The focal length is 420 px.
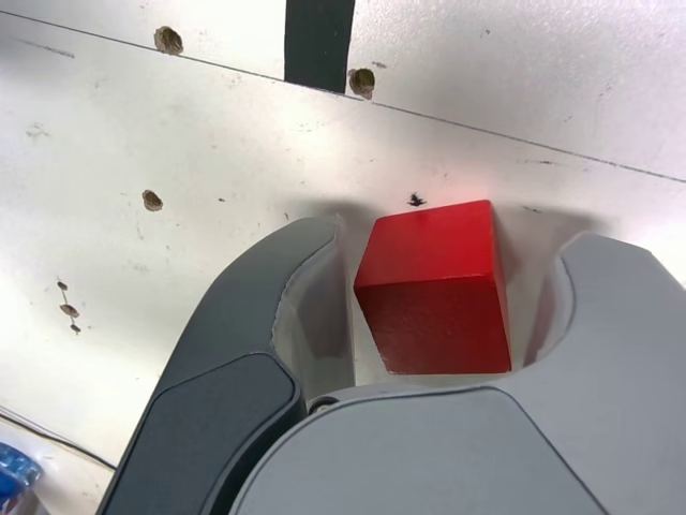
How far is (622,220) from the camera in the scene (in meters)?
0.131

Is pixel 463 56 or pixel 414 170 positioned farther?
pixel 414 170

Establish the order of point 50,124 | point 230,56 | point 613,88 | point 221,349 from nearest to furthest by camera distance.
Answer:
point 221,349 → point 613,88 → point 230,56 → point 50,124

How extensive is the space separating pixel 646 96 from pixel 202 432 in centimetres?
13.2

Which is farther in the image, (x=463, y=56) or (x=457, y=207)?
(x=457, y=207)

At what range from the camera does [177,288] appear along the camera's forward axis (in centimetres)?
20.6

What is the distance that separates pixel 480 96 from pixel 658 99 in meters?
0.045

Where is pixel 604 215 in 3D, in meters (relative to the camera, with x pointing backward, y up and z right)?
(-0.131, 0.014, 0.084)

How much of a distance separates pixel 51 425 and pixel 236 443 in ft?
1.294

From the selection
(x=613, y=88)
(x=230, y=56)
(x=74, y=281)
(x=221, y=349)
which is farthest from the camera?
(x=74, y=281)

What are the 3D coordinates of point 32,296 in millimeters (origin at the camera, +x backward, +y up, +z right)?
(-246, -23, -182)

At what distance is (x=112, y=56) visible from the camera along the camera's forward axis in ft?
0.467

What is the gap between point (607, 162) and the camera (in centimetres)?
12.2

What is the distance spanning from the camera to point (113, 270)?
0.212 meters

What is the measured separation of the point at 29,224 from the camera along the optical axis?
207 millimetres

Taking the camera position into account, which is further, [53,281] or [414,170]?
[53,281]

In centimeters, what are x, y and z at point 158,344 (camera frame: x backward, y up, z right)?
(-24.1, -5.0, -10.5)

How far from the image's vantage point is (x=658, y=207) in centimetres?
12.6

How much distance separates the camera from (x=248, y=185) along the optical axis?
159mm

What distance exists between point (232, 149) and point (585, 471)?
139mm

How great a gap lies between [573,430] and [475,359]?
0.233ft

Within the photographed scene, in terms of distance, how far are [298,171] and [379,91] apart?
41 millimetres

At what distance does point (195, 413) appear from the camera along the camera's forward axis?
6.7 cm
